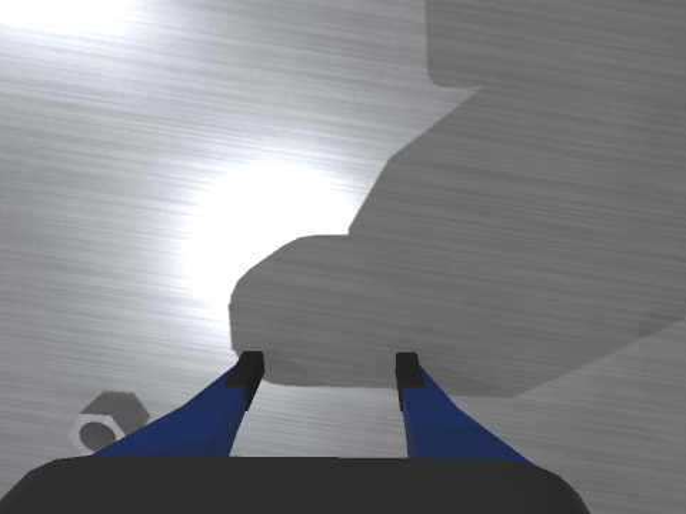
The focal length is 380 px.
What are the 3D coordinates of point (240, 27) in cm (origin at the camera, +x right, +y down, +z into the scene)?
(-2.4, -5.5, 9.2)

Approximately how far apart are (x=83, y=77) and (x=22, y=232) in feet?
0.15

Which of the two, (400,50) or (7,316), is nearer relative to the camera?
(400,50)

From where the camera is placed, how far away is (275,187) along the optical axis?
10.1 centimetres

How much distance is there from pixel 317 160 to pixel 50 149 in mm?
70

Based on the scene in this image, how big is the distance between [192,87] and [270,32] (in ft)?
0.08

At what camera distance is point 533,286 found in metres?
0.10

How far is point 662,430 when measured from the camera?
111mm

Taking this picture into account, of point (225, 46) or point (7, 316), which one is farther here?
point (7, 316)

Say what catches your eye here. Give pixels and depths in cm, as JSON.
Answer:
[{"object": "nut", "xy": [106, 413], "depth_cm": 11.5}]

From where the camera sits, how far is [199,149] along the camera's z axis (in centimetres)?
10.0

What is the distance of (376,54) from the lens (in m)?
0.09

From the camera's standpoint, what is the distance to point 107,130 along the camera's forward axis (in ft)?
0.33

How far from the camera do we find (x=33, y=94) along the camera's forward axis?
10.0 centimetres

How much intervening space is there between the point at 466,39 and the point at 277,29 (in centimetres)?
4.5

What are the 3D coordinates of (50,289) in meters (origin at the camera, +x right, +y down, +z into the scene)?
(-0.084, 0.009, 0.114)

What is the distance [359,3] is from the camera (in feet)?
0.29
